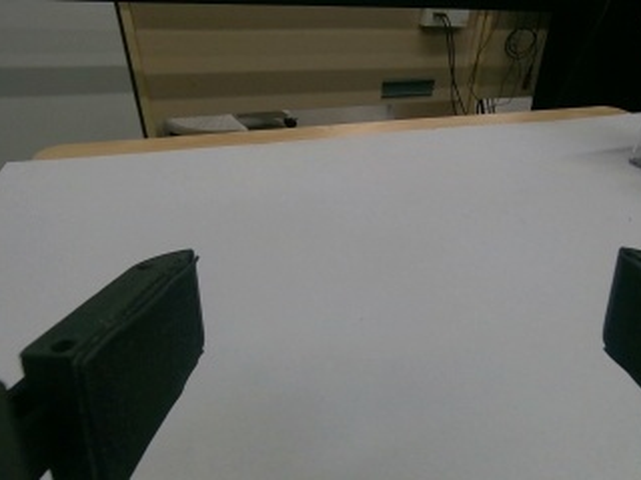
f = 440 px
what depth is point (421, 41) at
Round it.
About 1.5 metres

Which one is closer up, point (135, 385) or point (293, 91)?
Point (135, 385)

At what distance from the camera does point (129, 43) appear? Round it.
About 1.3 metres

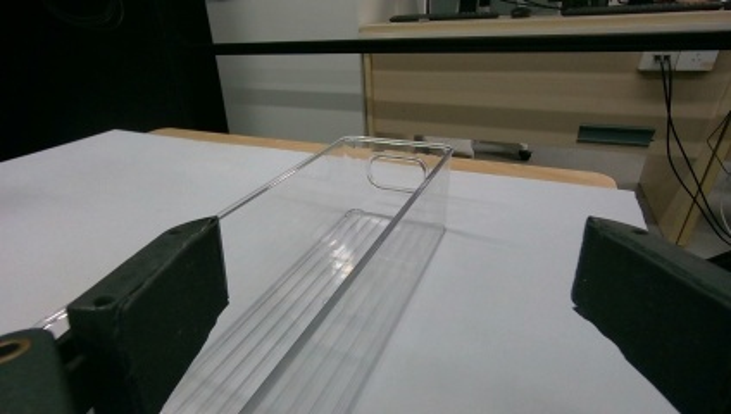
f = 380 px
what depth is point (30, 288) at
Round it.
About 0.3 metres

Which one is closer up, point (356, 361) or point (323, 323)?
Point (323, 323)

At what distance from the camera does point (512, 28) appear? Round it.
About 1.3 metres

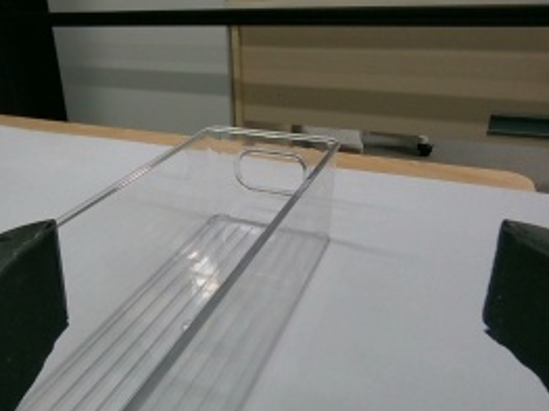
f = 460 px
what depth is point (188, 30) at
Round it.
About 1.5 metres

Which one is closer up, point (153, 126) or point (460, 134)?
Point (460, 134)

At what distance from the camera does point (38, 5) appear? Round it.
About 1.5 metres

